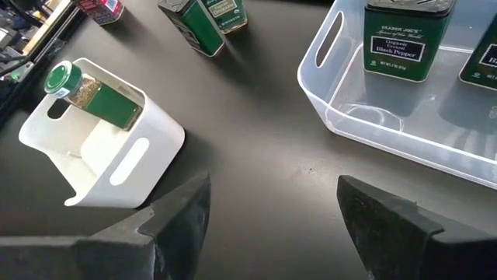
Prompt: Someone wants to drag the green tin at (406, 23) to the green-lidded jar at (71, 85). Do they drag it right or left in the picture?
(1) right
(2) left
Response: (2)

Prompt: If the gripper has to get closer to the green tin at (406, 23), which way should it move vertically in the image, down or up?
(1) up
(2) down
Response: (1)

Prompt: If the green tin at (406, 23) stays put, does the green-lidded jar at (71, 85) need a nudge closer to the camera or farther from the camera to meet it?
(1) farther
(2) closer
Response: (2)

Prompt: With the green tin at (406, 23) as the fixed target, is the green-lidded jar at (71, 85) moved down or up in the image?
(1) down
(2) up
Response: (2)

